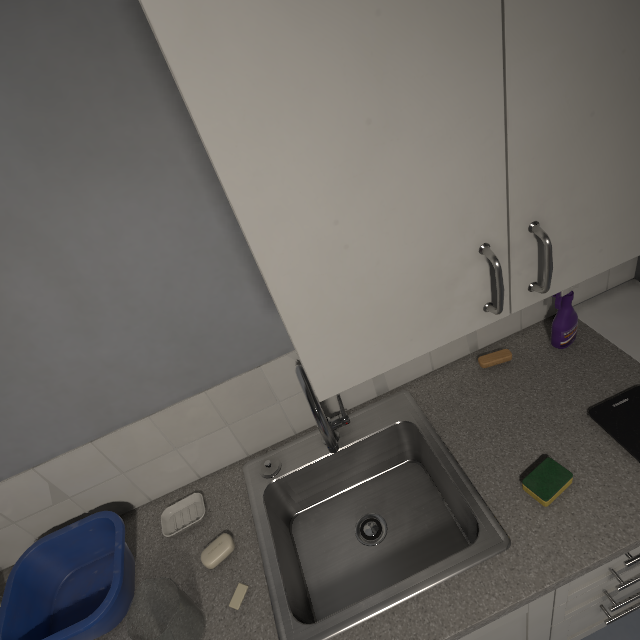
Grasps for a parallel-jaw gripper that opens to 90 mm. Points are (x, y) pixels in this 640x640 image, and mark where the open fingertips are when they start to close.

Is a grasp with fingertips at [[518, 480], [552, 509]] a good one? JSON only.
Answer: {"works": true}

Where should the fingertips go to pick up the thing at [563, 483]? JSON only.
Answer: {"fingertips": [[529, 470], [565, 497]]}

